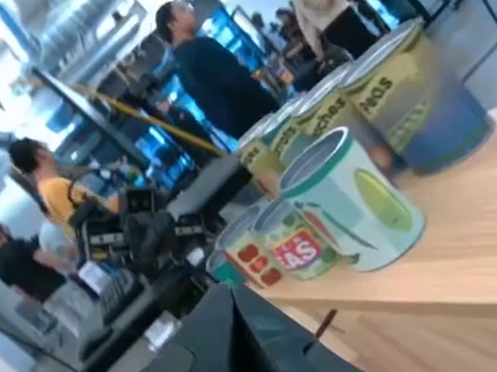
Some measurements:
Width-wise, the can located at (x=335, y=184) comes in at 0.055 meters.
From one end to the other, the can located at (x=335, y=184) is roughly 0.101 meters.
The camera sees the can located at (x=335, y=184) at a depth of 0.281 meters.
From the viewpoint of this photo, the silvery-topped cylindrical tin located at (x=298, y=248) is 0.353 meters away.
